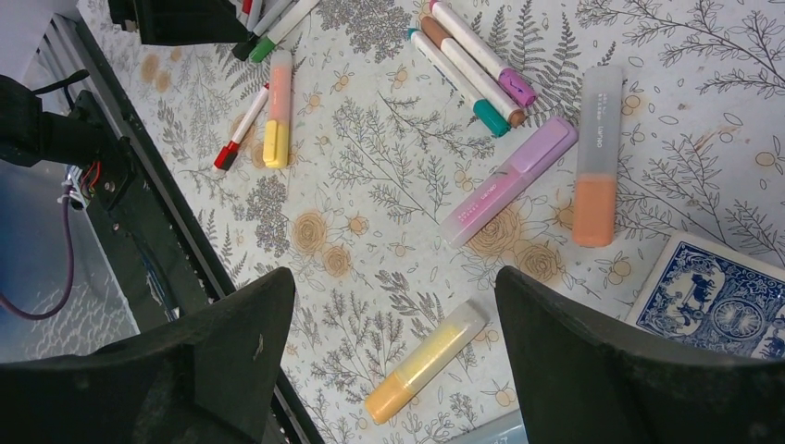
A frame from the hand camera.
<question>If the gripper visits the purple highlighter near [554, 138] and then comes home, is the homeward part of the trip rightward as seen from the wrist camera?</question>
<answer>no</answer>
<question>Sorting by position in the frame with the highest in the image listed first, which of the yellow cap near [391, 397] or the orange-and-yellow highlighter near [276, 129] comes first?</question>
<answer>the orange-and-yellow highlighter</answer>
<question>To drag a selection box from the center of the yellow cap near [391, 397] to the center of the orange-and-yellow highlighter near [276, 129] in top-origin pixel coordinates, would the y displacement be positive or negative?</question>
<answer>negative</answer>
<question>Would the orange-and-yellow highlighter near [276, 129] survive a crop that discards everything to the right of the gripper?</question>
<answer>yes</answer>
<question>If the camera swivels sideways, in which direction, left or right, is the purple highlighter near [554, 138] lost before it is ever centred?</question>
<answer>left</answer>
